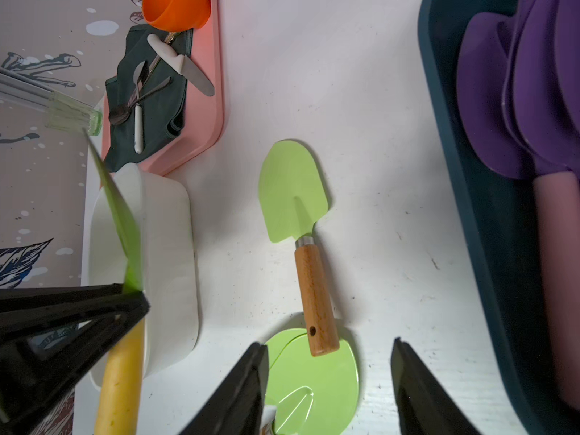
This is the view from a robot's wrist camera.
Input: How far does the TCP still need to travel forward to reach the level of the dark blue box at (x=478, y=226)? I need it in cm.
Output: 3.2 cm.
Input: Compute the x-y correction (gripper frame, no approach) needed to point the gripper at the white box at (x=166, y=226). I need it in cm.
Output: Left by 19.1 cm, down by 5.2 cm.
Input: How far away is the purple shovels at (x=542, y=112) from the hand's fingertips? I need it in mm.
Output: 146 mm.
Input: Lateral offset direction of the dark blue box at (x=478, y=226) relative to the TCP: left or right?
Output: Right.
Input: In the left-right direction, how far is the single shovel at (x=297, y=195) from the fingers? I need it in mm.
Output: Left by 29 mm.
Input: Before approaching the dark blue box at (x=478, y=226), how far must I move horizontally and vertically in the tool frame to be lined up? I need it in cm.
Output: Right by 6.6 cm, up by 3.6 cm.
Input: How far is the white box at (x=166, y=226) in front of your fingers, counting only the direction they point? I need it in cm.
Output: 18.9 cm.
